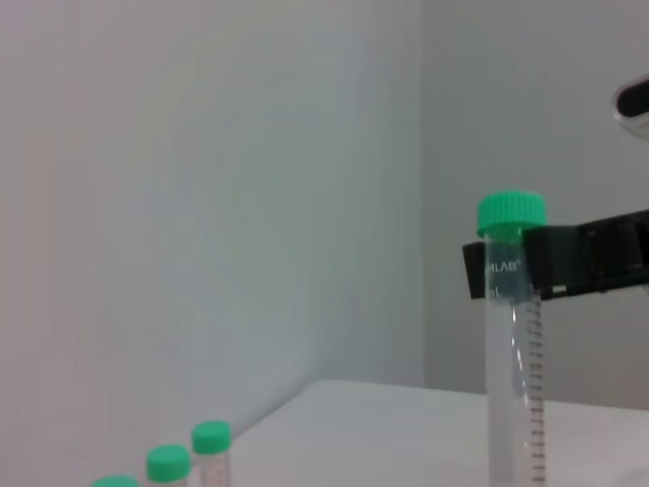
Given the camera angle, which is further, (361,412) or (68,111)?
(361,412)

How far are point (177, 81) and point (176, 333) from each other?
0.762 ft

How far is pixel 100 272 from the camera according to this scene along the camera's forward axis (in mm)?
505

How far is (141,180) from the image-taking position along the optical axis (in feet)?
1.76

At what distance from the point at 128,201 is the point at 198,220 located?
3.32 inches

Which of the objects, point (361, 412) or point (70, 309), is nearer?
point (70, 309)

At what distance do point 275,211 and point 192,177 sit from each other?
0.13m

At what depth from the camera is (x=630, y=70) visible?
86.3 centimetres

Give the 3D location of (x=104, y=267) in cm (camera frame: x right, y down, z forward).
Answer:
(-17.4, 1.7, 50.8)

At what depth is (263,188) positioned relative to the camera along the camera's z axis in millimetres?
679

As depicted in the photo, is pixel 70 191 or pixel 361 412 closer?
pixel 70 191

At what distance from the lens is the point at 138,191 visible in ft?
1.75

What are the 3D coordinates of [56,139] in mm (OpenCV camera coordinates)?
(-196, -80, 468)

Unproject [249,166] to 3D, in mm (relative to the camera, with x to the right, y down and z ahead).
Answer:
(-72, -85, 658)

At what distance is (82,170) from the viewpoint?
1.601ft

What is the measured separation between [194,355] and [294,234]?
20.2 cm

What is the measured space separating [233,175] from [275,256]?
0.11 m

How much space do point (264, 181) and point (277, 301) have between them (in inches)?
5.45

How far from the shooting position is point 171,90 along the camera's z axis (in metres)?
0.56

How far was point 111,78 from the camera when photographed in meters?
0.51

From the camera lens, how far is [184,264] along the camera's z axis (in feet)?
1.91
